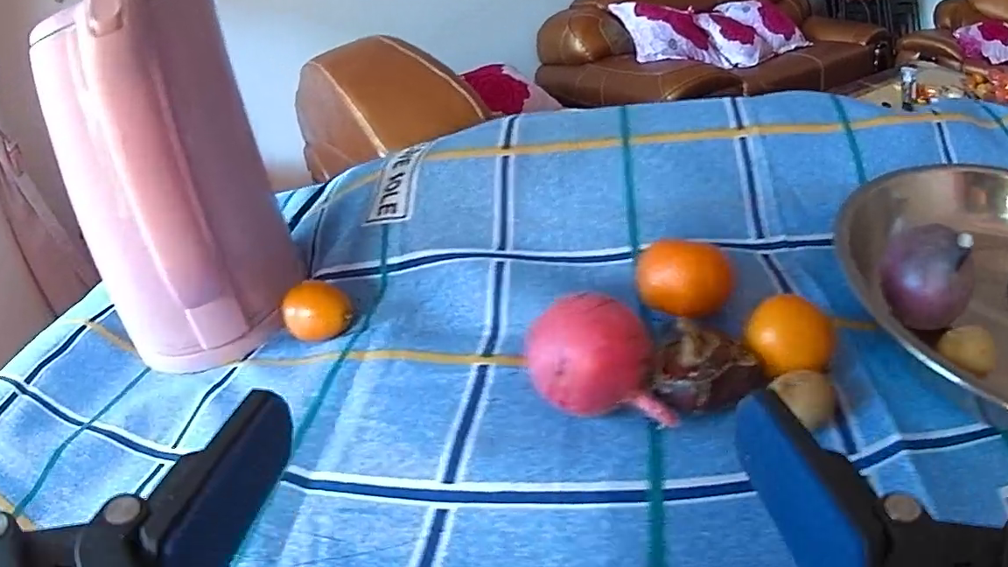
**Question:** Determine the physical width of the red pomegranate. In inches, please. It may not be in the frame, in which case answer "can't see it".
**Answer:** 2.1 inches.

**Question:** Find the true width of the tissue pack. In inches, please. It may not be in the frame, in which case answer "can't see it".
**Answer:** can't see it

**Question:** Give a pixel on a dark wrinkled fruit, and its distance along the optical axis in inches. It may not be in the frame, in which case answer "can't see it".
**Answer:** x=705, y=365, 7.7 inches

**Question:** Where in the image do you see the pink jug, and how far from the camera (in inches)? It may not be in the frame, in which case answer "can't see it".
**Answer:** x=158, y=168, 7.6 inches

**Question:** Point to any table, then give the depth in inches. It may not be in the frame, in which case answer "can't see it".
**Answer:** x=526, y=562, 6.2 inches

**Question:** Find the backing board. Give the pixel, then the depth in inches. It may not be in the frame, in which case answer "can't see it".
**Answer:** can't see it

